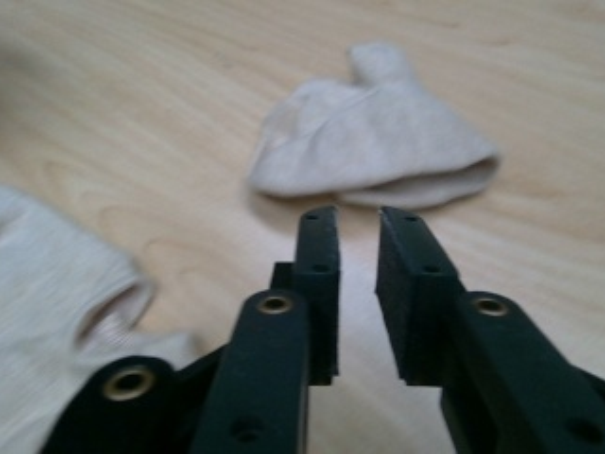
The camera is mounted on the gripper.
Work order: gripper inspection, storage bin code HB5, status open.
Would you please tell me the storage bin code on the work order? HB5
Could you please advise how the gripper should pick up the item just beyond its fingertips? Pinch a raised fold gently
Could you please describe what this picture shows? A black two-fingered gripper is held above a pale surface with two light grey pieces of fabric on it, one beyond the fingers and one at the left edge.
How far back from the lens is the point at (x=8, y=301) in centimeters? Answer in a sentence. The point at (x=8, y=301) has a depth from the camera of 15.8 centimetres.
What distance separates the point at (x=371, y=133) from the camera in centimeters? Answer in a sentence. The distance between the camera and the point at (x=371, y=133) comes out to 16.5 centimetres.
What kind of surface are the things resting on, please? Light wood-grain surface
